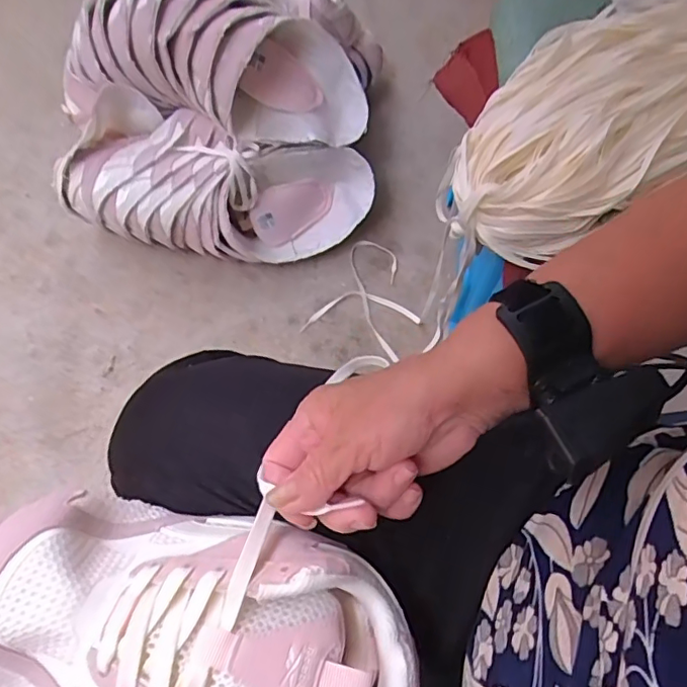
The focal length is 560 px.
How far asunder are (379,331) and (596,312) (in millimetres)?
546

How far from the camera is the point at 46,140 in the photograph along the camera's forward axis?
94.4 cm

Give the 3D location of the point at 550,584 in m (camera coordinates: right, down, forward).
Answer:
(0.102, 0.118, 0.268)

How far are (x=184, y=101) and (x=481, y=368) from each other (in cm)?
63.5

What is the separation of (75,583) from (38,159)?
2.805 feet

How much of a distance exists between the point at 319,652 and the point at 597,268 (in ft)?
0.753

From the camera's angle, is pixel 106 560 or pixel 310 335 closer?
pixel 106 560

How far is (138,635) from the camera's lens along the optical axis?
0.260 meters

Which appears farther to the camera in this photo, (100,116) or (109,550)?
(100,116)

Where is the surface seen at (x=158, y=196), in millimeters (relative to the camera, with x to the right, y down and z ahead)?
(-238, -189, 749)

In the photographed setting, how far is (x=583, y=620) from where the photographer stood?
9.57 inches

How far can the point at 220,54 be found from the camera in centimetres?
68.5

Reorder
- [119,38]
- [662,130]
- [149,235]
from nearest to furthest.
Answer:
[662,130] < [119,38] < [149,235]

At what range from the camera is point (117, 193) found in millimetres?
752

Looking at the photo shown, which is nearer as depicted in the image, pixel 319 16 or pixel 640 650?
pixel 640 650

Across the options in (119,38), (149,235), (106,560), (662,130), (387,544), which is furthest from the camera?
(149,235)

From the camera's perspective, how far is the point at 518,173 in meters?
0.517

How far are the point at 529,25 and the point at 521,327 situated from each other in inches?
19.75

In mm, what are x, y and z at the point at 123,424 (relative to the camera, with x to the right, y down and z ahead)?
(-134, 50, 353)

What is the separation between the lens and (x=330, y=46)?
77.7 centimetres

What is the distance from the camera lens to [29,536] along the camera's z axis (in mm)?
281

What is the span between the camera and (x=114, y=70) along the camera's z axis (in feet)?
2.424

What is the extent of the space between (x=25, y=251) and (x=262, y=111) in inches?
16.70
